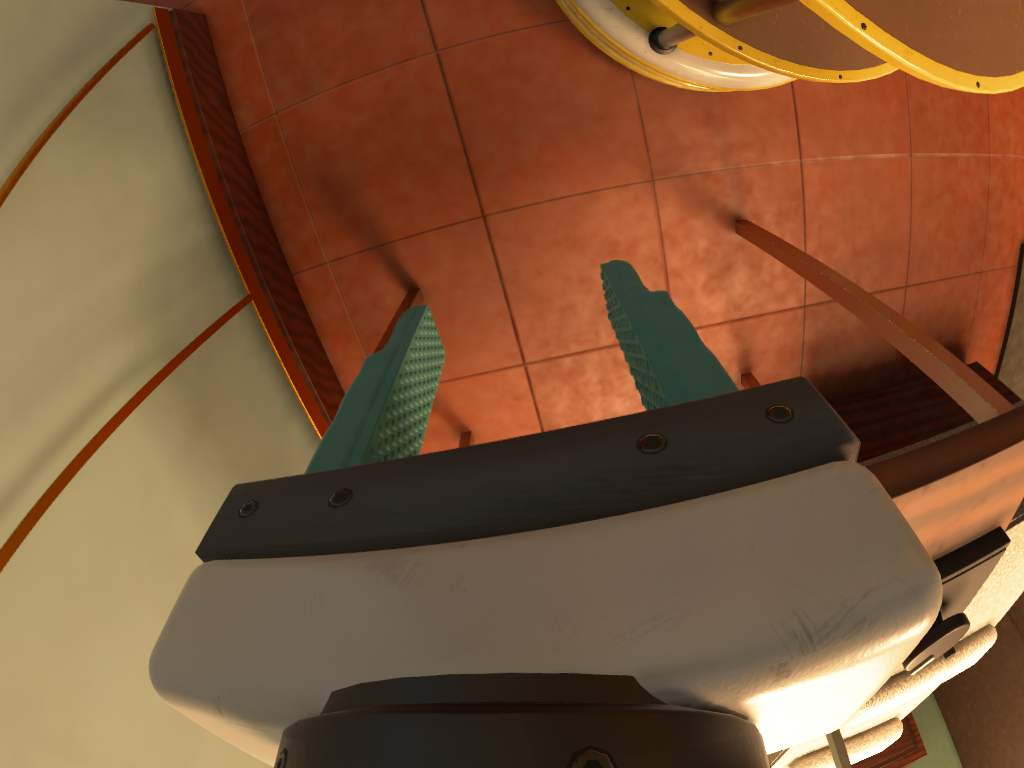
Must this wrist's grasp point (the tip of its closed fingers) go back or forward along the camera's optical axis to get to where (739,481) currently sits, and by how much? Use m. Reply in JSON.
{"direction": "back", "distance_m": 0.125}

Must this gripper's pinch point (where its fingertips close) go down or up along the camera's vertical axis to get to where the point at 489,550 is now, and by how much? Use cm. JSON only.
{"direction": "down", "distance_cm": 4.9}

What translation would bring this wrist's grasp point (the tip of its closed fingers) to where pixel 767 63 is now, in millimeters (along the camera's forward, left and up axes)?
(233, -293, 343)

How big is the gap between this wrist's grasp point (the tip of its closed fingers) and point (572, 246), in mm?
851

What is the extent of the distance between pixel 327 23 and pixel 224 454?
864mm

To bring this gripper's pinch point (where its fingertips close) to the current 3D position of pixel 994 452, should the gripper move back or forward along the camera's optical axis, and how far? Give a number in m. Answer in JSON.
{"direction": "forward", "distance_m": 0.075}

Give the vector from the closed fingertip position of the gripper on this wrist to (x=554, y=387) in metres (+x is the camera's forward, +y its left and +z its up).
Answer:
(0.982, -0.100, -0.037)

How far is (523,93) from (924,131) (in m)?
1.009

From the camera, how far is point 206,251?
79.1cm

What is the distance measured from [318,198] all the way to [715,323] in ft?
3.097

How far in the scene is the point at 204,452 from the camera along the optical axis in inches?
28.00

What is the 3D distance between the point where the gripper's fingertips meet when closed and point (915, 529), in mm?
392

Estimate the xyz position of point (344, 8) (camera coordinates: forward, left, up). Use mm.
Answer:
(713, 332, 745)

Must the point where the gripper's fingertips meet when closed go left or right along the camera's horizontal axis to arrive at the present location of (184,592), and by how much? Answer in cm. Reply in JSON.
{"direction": "left", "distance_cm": 5.6}

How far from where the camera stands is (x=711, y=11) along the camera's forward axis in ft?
1.277

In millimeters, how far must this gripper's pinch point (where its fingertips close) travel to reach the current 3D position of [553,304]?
887

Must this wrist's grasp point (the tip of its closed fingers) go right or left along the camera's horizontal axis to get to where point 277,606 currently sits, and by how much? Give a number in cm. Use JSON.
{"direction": "left", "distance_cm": 3.5}

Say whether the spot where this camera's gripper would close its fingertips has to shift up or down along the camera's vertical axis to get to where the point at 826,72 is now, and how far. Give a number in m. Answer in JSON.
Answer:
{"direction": "up", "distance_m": 0.351}

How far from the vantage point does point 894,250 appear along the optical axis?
0.941 meters

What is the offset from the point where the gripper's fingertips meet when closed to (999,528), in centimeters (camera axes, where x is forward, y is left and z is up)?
(12.7, -52.1, -18.3)
